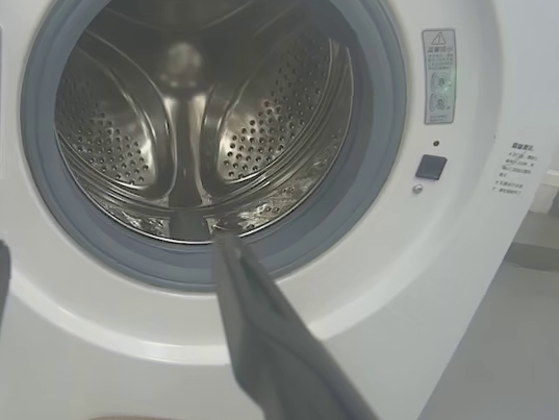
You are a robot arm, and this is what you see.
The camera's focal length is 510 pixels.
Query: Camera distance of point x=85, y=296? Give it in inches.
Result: About 19.3 in from the camera.
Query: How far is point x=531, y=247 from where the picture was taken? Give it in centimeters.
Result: Somewhere near 154.7 cm.
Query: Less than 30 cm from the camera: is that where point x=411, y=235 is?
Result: no
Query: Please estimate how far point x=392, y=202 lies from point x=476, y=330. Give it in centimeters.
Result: ~78.3 cm
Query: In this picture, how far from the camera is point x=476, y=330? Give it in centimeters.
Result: 120.6 cm from the camera.
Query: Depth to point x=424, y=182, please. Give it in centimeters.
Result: It's roughly 52.0 cm from the lens.
